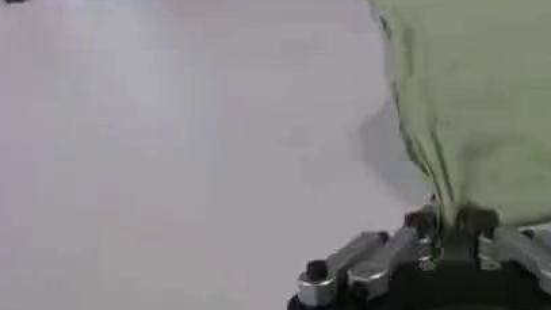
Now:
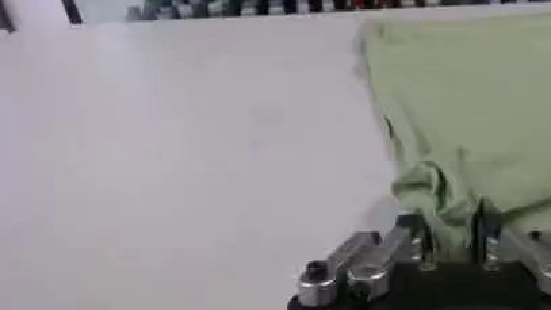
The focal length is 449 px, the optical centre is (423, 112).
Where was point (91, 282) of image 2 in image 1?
[186, 157]
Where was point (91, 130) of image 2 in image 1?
[154, 67]
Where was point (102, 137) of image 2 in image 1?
[164, 71]
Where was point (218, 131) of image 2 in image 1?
[254, 61]
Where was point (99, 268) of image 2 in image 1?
[189, 149]
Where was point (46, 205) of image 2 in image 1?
[138, 116]
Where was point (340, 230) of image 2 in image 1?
[356, 116]
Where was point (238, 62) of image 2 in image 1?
[260, 11]
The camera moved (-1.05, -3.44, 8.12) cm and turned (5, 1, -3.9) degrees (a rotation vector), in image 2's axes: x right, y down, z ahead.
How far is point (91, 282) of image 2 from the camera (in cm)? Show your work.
In image 1: (186, 157)
Lens distortion: small
Without the rotation = (186, 157) rotated by (-5, -1, 3.9) degrees = (169, 181)
Parallax in y = 181 - 282 = -101 px
Pixels from centre = 181 - 112 = 69 px
Depth = (focal length * move down - pixels from centre * move ahead) / parallax = (449 * (-3.44) - 69 * 8.12) / (-101) = (-1544.56 - 560.28) / (-101) = -2104.84 / (-101) = 20.8 cm
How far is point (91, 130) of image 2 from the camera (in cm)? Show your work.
In image 1: (154, 67)
Lens distortion: small
Without the rotation = (154, 67) rotated by (-5, -1, 3.9) degrees = (147, 88)
Parallax in x = 147 - 91 = 56 px
Pixels from centre = 147 - 423 = -276 px
Depth = (focal length * move right - pixels from centre * move ahead) / parallax = (449 * (-1.05) - (-276) * 8.12) / 56 = (-471.45 - (-2241.12)) / 56 = 1769.67 / 56 = 31.6 cm
